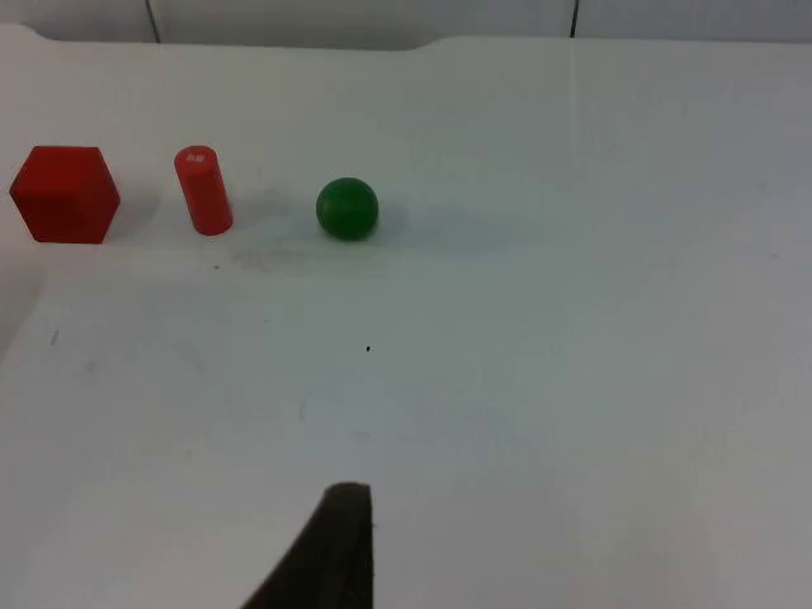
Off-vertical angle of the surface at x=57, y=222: 3°
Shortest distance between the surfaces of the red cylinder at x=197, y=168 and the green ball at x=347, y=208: 64 mm
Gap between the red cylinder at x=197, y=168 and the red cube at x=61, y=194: 59 mm
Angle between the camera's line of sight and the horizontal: 48°
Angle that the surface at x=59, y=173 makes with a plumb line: 89°
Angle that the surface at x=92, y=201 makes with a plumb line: 3°
